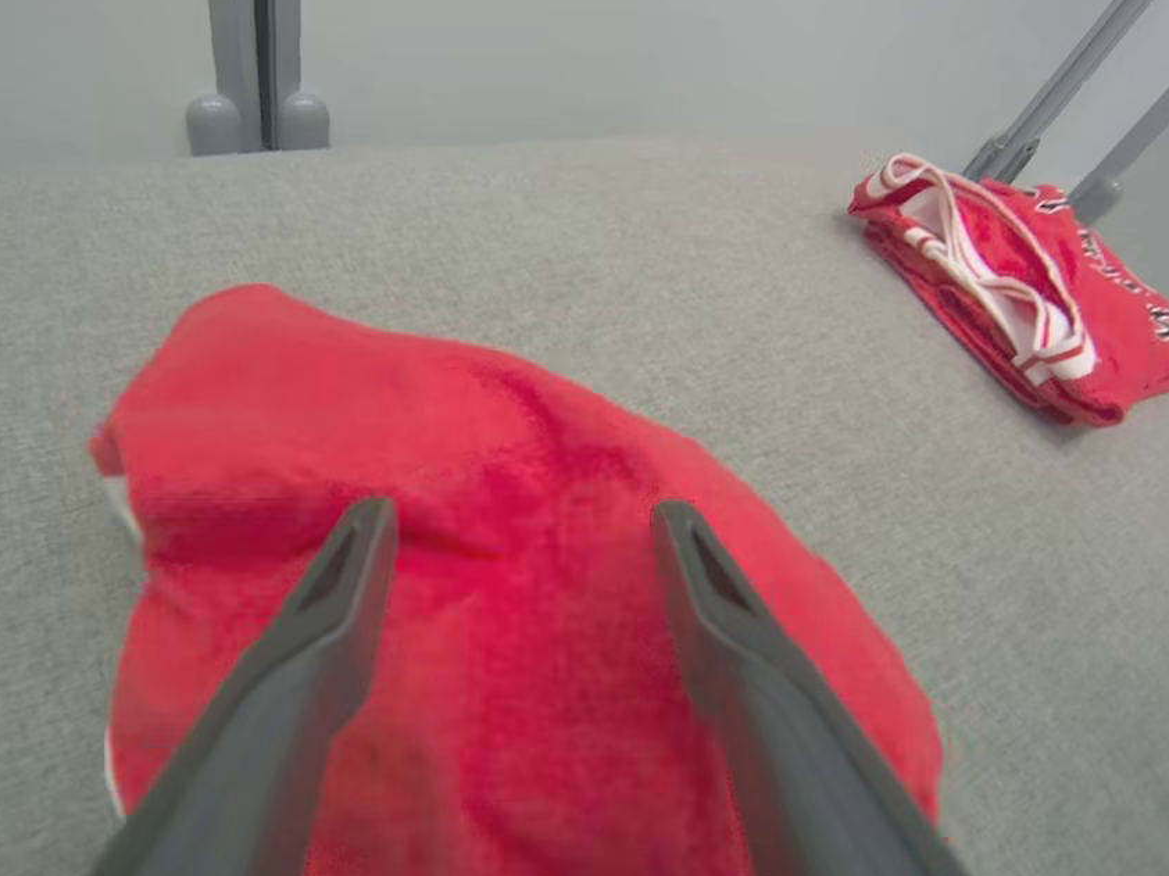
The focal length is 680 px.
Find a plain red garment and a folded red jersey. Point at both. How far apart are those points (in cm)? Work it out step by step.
Plain red garment: at (521, 408), depth ~ 13.1 cm
Folded red jersey: at (1028, 290), depth ~ 31.0 cm
Offset across the image ~ 24.0 cm
Depth offset = 31.0 - 13.1 = 17.9 cm
Straight-line distance = sqrt(offset across the image**2 + depth offset**2) = sqrt(24.0**2 + 17.9**2) = 29.9 cm
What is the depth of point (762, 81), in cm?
71.5
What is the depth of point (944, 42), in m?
0.772
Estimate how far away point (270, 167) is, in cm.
29.9
